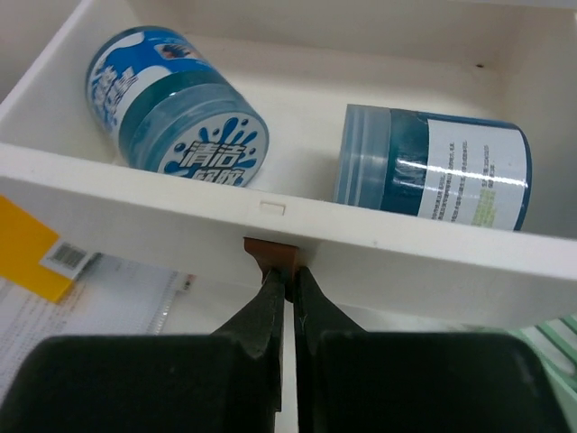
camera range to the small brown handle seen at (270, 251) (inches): 5
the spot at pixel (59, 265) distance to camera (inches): 13
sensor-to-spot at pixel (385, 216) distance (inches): 5
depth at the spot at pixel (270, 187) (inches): 8
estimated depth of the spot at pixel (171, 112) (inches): 6
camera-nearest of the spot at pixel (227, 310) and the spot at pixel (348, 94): spot at pixel (348, 94)
